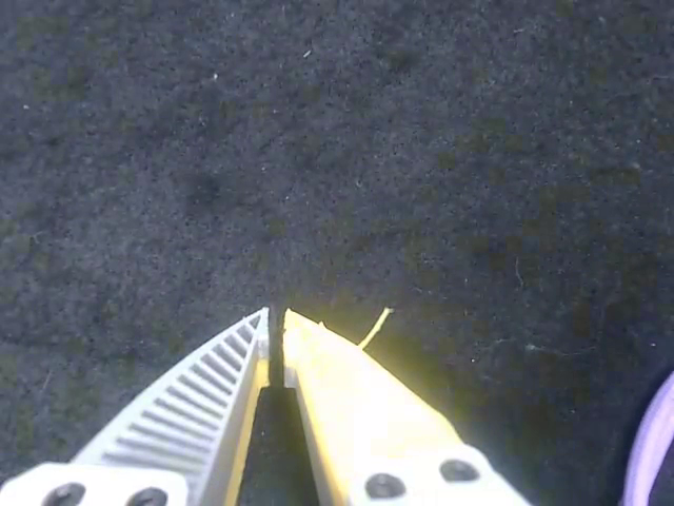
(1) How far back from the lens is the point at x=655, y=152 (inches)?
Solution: It's about 5.9 in away.
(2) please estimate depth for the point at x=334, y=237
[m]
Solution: The camera is 0.148 m from the point at x=334, y=237.
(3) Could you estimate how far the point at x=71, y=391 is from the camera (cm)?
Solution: The point at x=71, y=391 sits about 13.5 cm away.
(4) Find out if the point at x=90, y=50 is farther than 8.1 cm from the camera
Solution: Yes
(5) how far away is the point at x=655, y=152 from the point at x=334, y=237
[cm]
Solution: 10.4 cm
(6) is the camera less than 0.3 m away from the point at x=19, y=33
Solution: Yes
